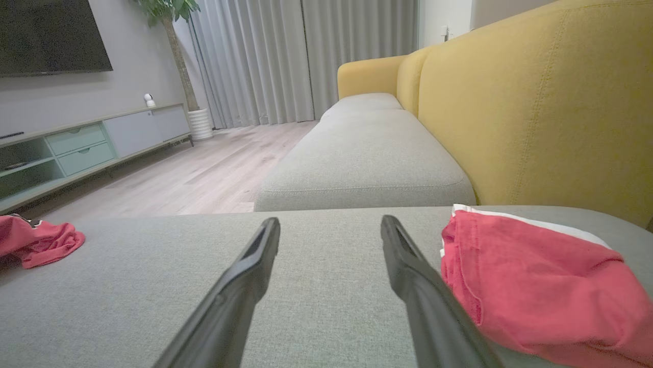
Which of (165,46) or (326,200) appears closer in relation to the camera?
(326,200)

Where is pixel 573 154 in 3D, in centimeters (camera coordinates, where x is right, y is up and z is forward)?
(43.2, 8.8, 42.4)

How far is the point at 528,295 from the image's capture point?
0.621ft

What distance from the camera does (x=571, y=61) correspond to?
0.376 m

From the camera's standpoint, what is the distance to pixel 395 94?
8.402 ft

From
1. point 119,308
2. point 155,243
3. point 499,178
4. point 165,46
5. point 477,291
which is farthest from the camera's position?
point 165,46

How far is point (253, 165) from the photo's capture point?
200.7 cm

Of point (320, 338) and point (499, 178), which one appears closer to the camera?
point (320, 338)

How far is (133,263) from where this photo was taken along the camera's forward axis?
1.128ft

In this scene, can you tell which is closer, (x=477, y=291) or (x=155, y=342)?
(x=477, y=291)

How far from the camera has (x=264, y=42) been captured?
130.77 inches

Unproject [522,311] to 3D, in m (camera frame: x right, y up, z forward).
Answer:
(0.145, -0.079, 0.181)

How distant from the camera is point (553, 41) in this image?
38.8cm

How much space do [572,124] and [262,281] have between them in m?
0.565

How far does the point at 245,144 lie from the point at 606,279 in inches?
113.88

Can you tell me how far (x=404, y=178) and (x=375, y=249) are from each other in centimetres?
33.2

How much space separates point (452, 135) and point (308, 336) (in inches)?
30.81

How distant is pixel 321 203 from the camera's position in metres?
0.618

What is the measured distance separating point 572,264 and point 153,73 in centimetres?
375.4

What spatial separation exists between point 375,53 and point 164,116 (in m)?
2.627

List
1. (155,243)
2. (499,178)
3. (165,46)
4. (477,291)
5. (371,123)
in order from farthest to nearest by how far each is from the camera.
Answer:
1. (165,46)
2. (371,123)
3. (499,178)
4. (155,243)
5. (477,291)

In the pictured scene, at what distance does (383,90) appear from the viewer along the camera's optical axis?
8.447ft

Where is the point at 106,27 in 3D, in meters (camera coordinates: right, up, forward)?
(-2.092, 1.683, 2.257)
